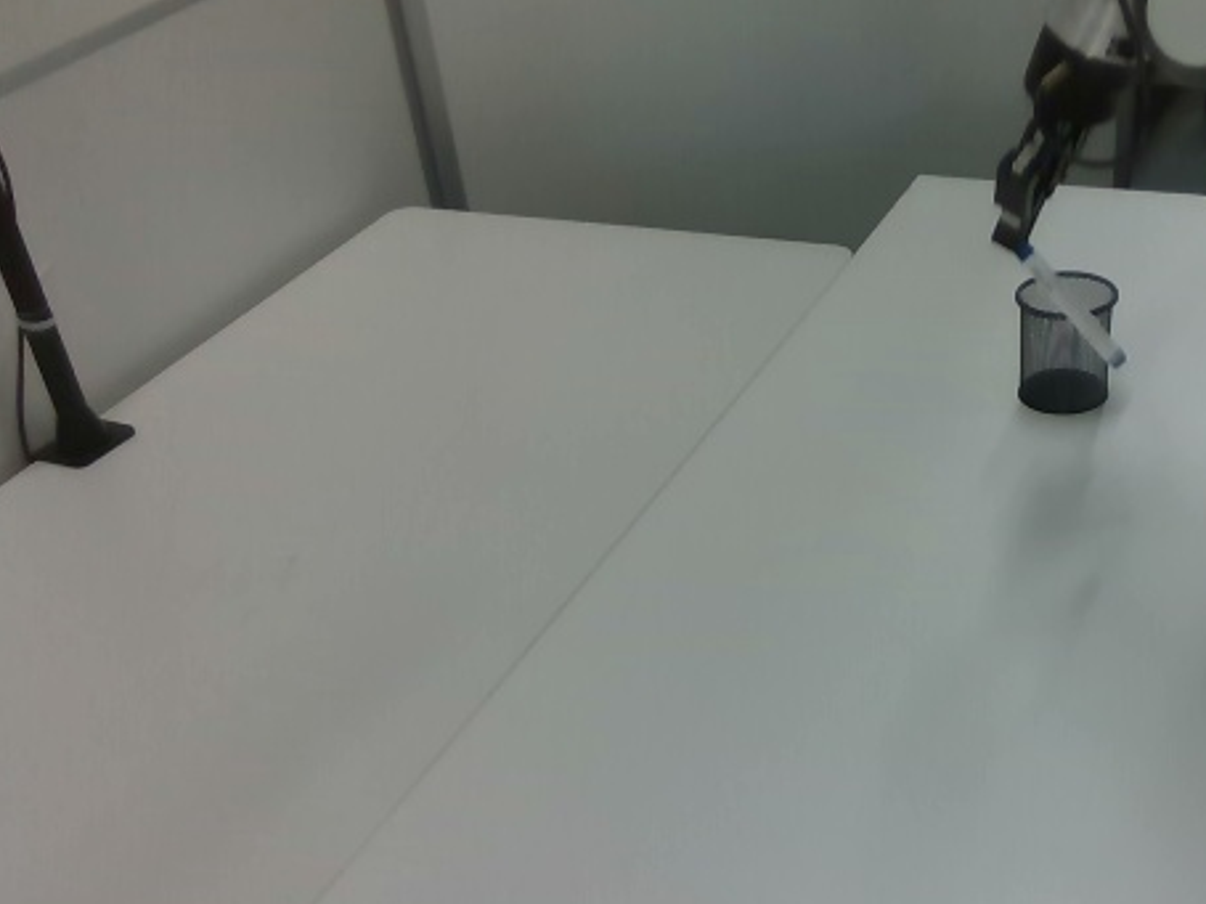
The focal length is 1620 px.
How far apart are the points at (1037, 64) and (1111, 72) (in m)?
0.05
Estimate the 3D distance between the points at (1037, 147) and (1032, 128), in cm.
1.4
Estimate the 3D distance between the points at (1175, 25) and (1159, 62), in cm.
3.4
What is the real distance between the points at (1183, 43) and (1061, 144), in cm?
21.6
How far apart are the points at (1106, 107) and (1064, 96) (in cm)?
3.3
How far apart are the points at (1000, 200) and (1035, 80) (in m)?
0.10
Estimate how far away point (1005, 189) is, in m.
1.20
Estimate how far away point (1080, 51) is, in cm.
111.3
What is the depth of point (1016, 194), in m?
1.19
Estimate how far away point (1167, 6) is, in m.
0.97
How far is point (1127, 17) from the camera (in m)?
1.09
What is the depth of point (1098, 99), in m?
1.15
